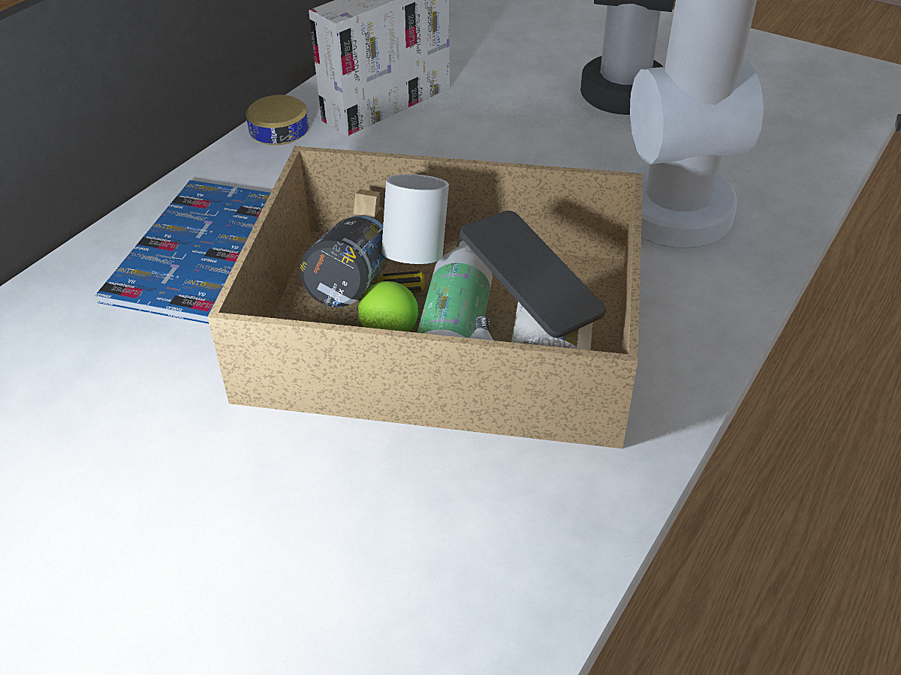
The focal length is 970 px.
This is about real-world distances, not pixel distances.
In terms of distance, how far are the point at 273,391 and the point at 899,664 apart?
1345 millimetres

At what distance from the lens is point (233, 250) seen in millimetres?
1157

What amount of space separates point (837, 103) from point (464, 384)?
837mm

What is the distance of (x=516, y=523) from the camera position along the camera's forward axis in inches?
34.64

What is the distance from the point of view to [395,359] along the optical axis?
90.8 cm

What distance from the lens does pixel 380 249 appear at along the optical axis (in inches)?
41.55

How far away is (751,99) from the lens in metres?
1.072

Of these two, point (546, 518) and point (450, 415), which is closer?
point (546, 518)

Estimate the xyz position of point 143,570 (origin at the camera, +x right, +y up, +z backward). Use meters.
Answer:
(-0.270, -0.204, -0.848)

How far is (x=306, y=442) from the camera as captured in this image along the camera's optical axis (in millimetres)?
953

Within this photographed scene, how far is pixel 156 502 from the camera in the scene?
90.1cm

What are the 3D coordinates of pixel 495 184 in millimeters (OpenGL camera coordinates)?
(52, 175, -1107)

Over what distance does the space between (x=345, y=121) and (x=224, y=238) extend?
11.03 inches

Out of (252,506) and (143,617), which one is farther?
(252,506)

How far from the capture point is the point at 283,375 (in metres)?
0.948

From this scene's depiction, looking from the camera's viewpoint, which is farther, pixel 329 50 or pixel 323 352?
pixel 329 50

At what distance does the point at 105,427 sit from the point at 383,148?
56.9 centimetres
